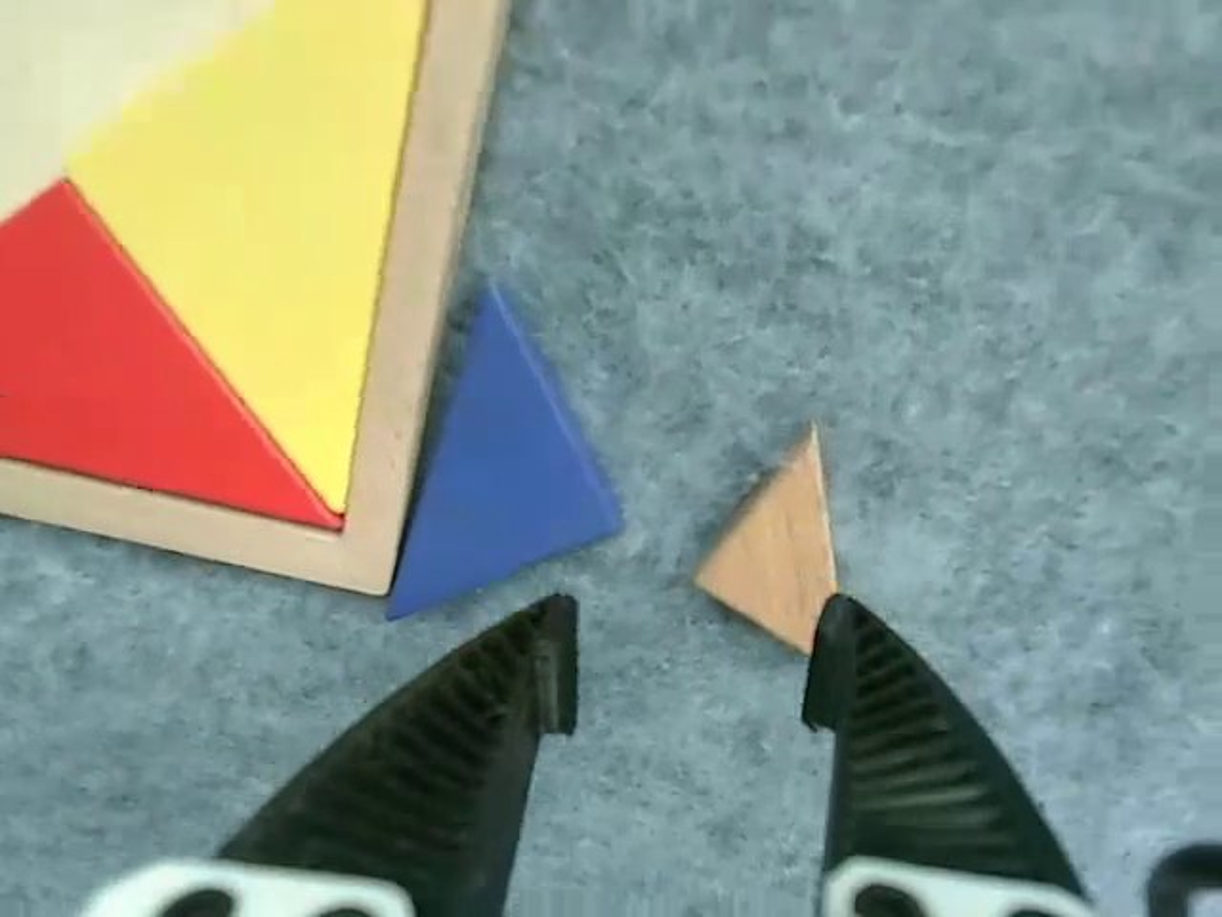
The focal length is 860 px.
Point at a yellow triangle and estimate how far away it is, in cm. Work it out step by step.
Location: (243, 180)
Edge pixels: (96, 209), (381, 256)
Apparent size = sqrt((381 - 96)^2 + (256 - 209)^2) = 289 px
Real size: about 4.4 cm
Depth = focal length * real size / apparent size = 860 * 4.4 / 289 = 13.1 cm
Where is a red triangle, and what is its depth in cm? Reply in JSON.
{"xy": [111, 396], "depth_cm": 14.3}
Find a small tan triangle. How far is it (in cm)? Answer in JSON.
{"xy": [770, 568], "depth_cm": 15.1}
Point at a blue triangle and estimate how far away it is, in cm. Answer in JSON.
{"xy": [516, 495], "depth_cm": 14.9}
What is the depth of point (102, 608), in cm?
16.8
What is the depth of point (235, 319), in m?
0.137
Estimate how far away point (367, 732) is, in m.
0.094
